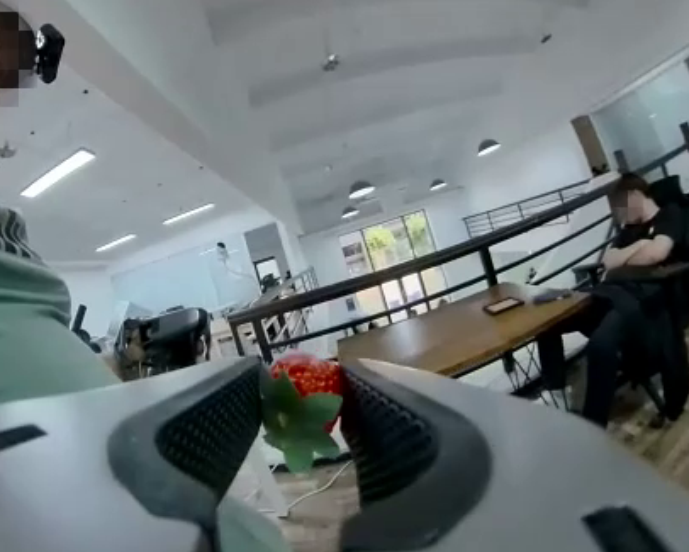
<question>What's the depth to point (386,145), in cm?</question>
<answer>596.7 cm</answer>
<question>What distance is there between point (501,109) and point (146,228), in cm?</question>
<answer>957.7 cm</answer>
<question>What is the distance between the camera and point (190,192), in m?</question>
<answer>5.404 m</answer>
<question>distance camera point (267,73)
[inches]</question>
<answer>101.1 in</answer>
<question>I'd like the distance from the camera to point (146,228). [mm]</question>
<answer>5421 mm</answer>
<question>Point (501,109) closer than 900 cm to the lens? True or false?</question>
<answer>true</answer>
